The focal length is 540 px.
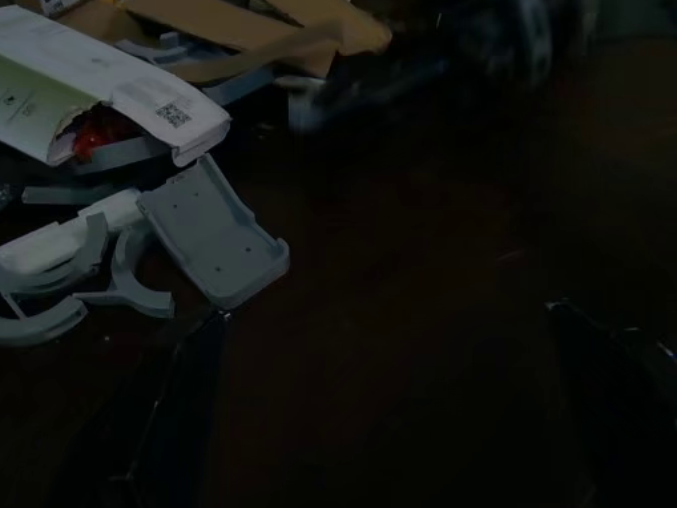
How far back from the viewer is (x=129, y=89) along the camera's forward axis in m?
0.302

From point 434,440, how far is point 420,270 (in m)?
0.091

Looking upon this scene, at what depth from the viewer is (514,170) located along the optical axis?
0.339 metres

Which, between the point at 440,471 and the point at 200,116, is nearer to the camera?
the point at 440,471

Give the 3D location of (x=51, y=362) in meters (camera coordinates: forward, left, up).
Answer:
(0.252, 0.133, -0.050)

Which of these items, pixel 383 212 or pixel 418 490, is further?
pixel 383 212

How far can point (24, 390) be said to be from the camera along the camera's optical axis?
0.242 metres

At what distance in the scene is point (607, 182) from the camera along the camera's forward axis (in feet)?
1.086

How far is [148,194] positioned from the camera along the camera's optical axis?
0.293 m

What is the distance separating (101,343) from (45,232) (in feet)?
0.260

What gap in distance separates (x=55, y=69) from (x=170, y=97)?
0.211 feet

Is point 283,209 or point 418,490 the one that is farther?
point 283,209

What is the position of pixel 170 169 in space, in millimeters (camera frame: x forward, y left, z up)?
(317, 98, 50)

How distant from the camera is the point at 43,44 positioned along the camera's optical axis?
0.319m

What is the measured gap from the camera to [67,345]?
0.258m

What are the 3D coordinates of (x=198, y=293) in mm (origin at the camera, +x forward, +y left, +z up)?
(278, 71, -19)

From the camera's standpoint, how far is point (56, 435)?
0.753 feet

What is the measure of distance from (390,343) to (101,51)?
0.812 feet

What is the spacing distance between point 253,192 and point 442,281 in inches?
4.89

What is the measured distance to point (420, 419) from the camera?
23.5cm
